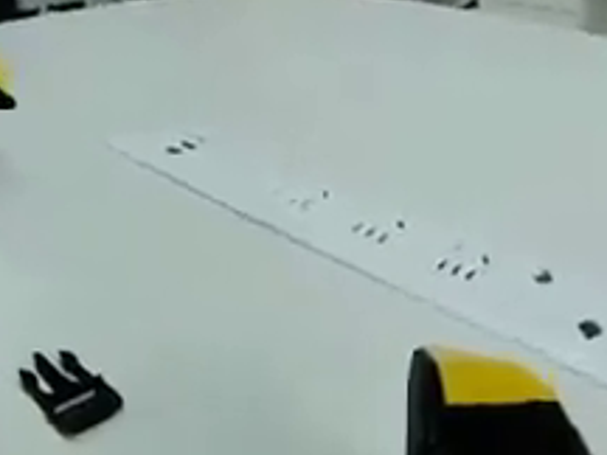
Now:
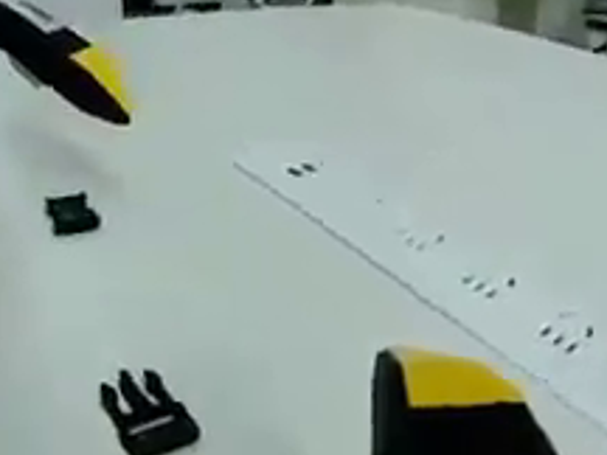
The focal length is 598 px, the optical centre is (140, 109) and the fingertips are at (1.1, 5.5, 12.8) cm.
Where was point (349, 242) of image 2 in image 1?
[233, 208]
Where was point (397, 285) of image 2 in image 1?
[286, 240]
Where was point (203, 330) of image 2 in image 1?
[104, 309]
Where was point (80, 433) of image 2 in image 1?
[7, 416]
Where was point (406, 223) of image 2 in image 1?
[283, 183]
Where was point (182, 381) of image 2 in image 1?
[96, 358]
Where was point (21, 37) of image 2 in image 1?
out of view
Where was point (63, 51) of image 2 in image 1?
out of view
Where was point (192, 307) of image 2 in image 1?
[91, 289]
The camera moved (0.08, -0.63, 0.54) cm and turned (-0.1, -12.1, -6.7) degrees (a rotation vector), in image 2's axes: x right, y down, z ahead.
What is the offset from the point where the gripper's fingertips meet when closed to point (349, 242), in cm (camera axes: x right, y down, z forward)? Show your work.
Match in image 1: (233, 208)
Lens distortion: too large to triangulate
Estimated depth ≈ 24.6 cm
Right of the camera ≈ 9.2 cm
Down from the camera ≈ 5.8 cm
From the fingertips = (right, down, depth) - fingertips = (9.2, 5.8, 24.6) - (1.1, 5.5, 12.8) = (8.1, 0.3, 11.8) cm
Is that point where the fingertips would close? no
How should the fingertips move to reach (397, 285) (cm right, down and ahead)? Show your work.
Match in image 1: (286, 240)
Lens distortion: too large to triangulate
Estimated depth ≈ 21.2 cm
Right of the camera ≈ 10.1 cm
Down from the camera ≈ 6.9 cm
From the fingertips = (right, down, depth) - fingertips = (10.1, 6.9, 21.2) - (1.1, 5.5, 12.8) = (9.0, 1.4, 8.4) cm
Is that point where the fingertips would close? no
